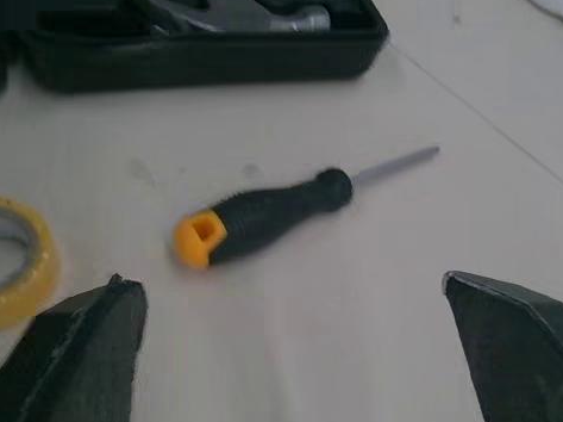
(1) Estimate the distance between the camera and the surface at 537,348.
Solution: About 69 mm from the camera.
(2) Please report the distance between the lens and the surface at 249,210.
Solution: Roughly 199 mm from the viewpoint.
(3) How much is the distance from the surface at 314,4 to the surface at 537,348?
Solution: They're about 271 mm apart.
